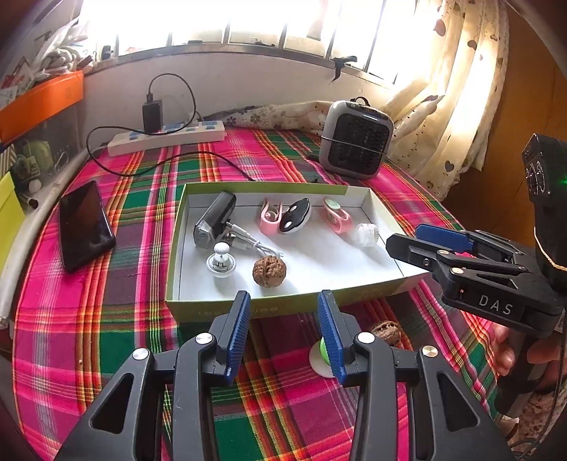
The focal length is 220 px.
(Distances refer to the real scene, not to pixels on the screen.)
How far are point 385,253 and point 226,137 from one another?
0.383 m

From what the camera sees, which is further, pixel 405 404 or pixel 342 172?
pixel 342 172

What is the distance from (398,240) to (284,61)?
1.746 ft

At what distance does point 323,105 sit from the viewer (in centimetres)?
45.9

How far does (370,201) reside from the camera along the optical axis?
28.1cm

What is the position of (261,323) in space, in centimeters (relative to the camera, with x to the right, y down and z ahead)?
(-1.8, 6.6, 16.6)

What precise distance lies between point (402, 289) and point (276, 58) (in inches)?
22.03

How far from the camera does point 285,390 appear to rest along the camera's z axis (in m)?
0.131

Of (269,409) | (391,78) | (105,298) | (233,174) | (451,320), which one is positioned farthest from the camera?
(391,78)

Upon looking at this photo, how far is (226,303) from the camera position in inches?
5.46

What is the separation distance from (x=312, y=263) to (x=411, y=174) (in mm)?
703

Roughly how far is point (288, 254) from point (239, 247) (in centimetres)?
5.0

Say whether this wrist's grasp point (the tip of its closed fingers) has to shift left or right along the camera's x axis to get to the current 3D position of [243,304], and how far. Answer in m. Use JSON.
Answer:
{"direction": "left", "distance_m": 0.020}

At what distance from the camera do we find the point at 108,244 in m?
0.179

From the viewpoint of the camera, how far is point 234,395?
0.403 ft

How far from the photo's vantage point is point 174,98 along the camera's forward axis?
1.293 feet

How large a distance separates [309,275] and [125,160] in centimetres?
38.3

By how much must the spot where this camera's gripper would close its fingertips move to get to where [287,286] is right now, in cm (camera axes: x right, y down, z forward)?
(0.4, 0.6, 6.4)

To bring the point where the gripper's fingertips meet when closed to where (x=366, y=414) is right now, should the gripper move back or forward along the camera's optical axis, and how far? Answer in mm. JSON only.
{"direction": "back", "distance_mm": 88}

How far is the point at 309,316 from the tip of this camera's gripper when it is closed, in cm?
6.0

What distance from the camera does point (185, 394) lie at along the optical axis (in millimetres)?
48

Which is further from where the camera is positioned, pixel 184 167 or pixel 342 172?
pixel 342 172

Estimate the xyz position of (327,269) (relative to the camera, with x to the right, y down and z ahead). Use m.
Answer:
(0.044, 0.029, 0.216)

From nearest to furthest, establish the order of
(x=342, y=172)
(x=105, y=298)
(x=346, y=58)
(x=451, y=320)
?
(x=105, y=298)
(x=451, y=320)
(x=342, y=172)
(x=346, y=58)

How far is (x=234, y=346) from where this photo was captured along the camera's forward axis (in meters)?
0.078

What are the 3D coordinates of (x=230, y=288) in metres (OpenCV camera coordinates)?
(-0.046, 0.041, 0.181)

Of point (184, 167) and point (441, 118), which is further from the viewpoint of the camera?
point (441, 118)
